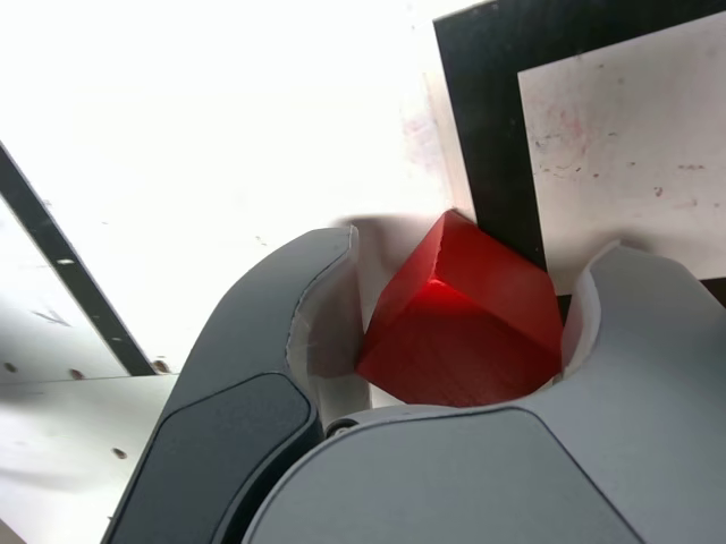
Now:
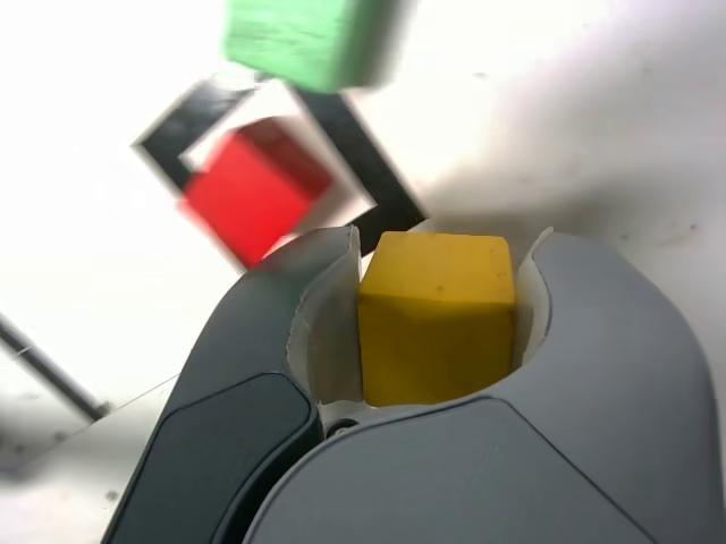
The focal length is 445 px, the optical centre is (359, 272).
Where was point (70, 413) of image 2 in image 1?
[110, 355]
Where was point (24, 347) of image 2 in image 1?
[70, 257]
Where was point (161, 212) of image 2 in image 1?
[412, 150]
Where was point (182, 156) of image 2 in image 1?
[513, 74]
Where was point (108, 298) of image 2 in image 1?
[240, 241]
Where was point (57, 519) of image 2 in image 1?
[34, 450]
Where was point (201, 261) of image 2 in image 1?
hidden
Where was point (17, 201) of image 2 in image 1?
[154, 42]
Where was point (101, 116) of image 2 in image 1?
out of view
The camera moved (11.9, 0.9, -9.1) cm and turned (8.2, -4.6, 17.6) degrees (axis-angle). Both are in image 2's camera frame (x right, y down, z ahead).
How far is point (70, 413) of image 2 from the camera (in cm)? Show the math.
Match in image 1: (110, 355)
Lens distortion: small
Corrected for the turn = (110, 355) rotated by (-8.2, 4.6, -17.6) degrees = (190, 486)
Disparity in x = 190 - 70 = 120 px
Pixels from centre = 190 - 359 = -169 px
Depth = (focal length * move right - pixels from centre * move ahead) / disparity = (445 * 11.9 - (-169) * (-9.1)) / 120 = (5295.5 - 1537.9) / 120 = 3757.6 / 120 = 31.3 cm
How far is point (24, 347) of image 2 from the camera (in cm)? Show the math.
Match in image 1: (70, 257)
Lens distortion: small
Corrected for the turn = (70, 257) rotated by (-8.2, 4.6, -17.6) degrees = (131, 400)
Disparity in x = 131 - 24 = 107 px
Pixels from centre = 131 - 359 = -228 px
Depth = (focal length * move right - pixels from centre * move ahead) / disparity = (445 * 11.9 - (-228) * (-9.1)) / 107 = (5295.5 - 2074.8) / 107 = 3220.7 / 107 = 30.1 cm
